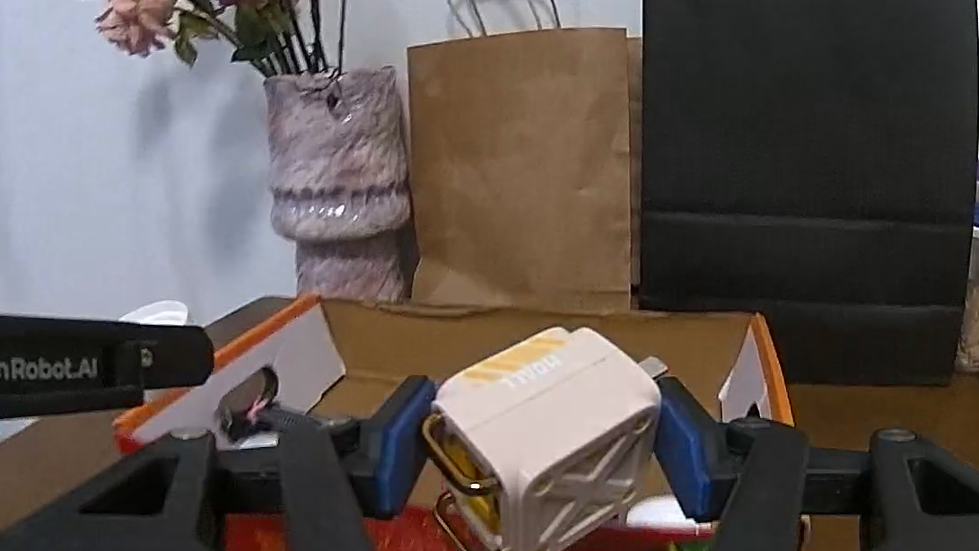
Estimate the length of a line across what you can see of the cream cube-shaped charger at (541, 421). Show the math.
Actual size ≈ 4.2 cm
Edges: (498, 352), (605, 523)
Size in pixels = sqrt((605 - 498)^2 + (523 - 352)^2) = 202 px
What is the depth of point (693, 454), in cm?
10.3
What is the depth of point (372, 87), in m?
0.551
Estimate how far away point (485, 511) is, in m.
0.118
